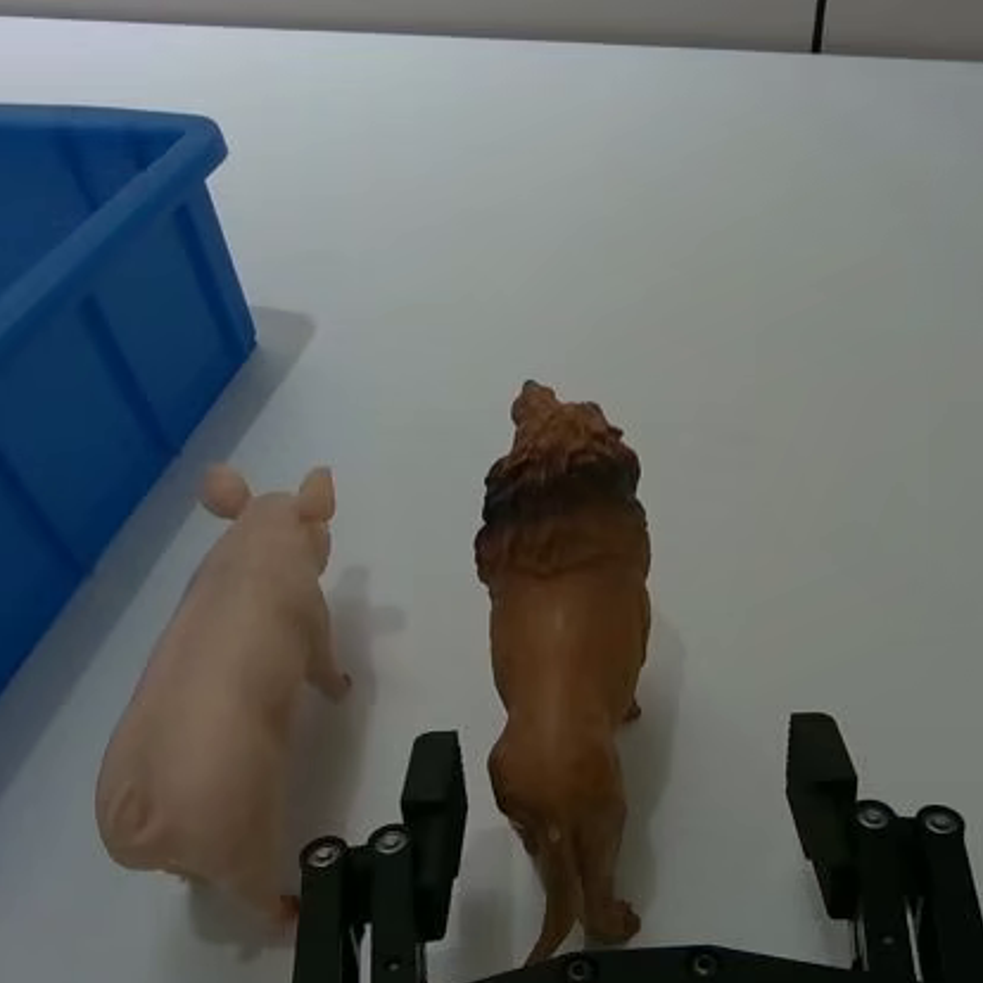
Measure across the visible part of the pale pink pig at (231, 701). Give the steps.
Actual size ≈ 7.8 cm
Opposite edges: (186, 880), (285, 493)
Size in pixels = √((285 − 186)² + (880 − 493)²) = 399 px
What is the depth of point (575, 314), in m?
0.32
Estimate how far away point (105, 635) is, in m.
0.23
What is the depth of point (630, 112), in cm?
42.3
